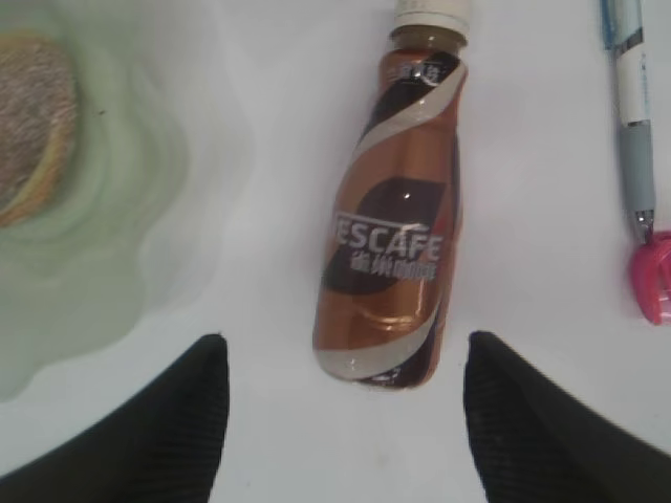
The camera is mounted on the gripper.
Query: Sweeping your eyes across this photo in one direction, from which side, right or left, should you start so that the grey pen at pixel (x=623, y=16) is seen before the bottle at pixel (x=396, y=210)?
Result: right
Query: Always grabbing the rightmost remaining item in view, which of the bottle at pixel (x=396, y=210) or the grey pen at pixel (x=623, y=16) gets picked second?
Result: the bottle
